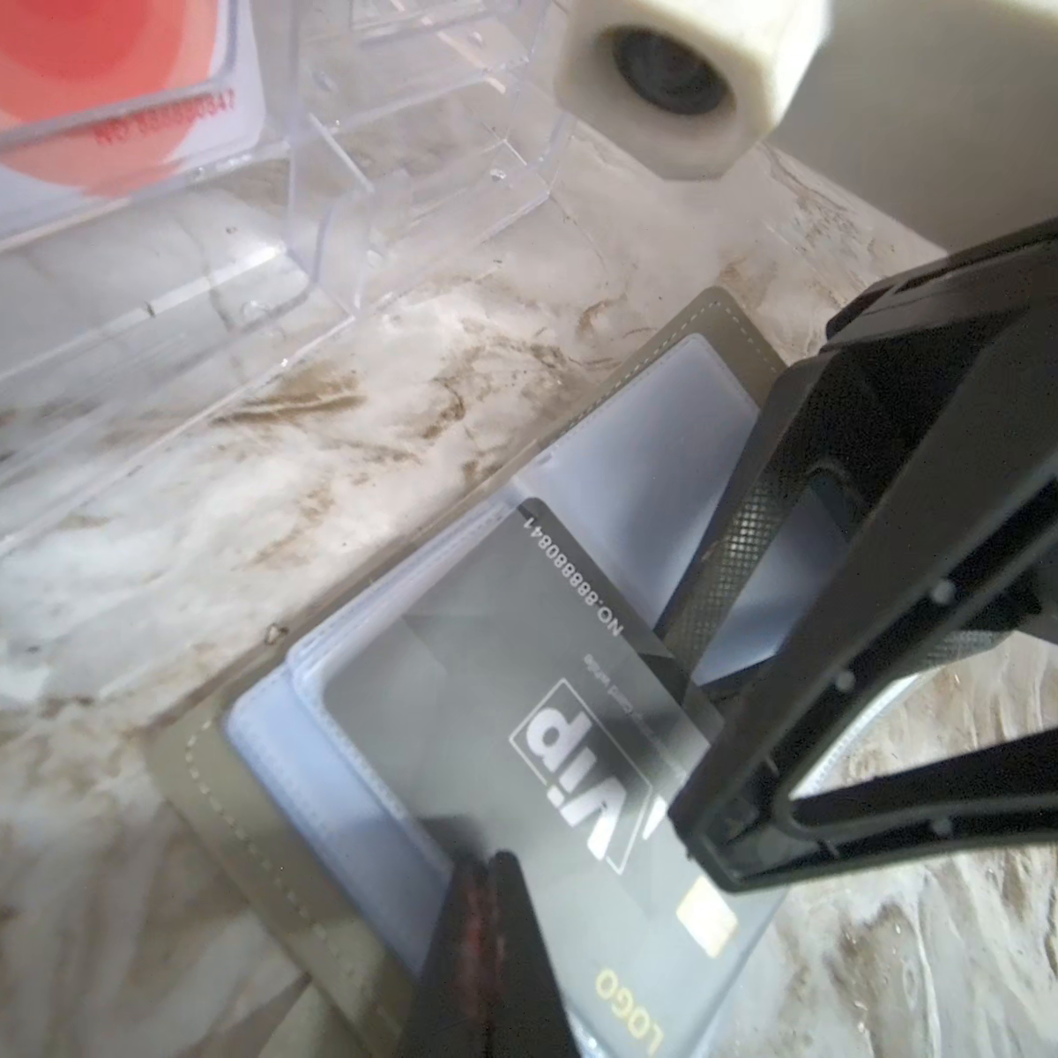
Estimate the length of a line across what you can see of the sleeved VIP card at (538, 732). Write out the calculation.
Real size ≈ 8.3 cm
Edges: (424, 595), (736, 970)
Size in the image = sqrt((736 - 424)^2 + (970 - 595)^2) = 488 px
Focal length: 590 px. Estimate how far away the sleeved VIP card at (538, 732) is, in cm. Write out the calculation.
Distance = focal length * real size / size in the image = 590 * 8.3 / 488 = 10.0 cm
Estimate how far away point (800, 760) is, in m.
0.078
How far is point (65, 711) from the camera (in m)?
0.088
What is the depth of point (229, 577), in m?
0.105
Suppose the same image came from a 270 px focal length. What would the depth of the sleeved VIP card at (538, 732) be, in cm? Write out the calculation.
Distance = focal length * real size / size in the image = 270 * 8.3 / 488 = 4.6 cm
